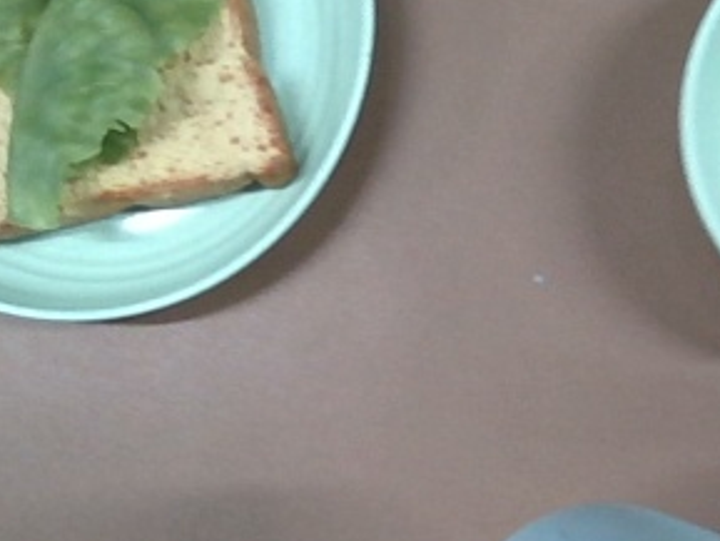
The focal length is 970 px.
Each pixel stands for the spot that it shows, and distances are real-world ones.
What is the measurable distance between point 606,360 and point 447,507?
0.252ft

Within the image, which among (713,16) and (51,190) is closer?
(713,16)

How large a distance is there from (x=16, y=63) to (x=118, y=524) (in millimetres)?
159

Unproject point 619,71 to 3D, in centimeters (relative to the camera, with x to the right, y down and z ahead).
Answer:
(9.1, -7.0, 34.0)

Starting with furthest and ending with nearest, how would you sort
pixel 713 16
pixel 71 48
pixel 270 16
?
pixel 270 16, pixel 71 48, pixel 713 16

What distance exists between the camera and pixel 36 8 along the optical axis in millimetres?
340

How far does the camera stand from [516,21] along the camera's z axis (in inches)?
13.62

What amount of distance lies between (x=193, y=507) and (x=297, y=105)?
146mm

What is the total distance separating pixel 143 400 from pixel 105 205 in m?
0.069

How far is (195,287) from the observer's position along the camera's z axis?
0.326 m

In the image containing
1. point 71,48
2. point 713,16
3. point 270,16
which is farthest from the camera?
point 270,16

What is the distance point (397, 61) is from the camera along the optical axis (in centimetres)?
35.1

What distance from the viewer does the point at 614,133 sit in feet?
1.109

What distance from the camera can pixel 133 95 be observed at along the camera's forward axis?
12.65 inches

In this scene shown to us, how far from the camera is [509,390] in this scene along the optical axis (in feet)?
1.101

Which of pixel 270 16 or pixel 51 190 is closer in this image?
pixel 51 190

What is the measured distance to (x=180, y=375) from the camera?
353mm

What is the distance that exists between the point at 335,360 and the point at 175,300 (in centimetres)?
5.8

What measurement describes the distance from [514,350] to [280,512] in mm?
101

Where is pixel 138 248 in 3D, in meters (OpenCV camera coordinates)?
(-0.075, -0.007, 0.353)

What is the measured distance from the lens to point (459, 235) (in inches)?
13.49

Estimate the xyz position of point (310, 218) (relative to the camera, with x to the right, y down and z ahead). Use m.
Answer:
(-0.016, -0.018, 0.351)

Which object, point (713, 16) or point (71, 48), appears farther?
point (71, 48)
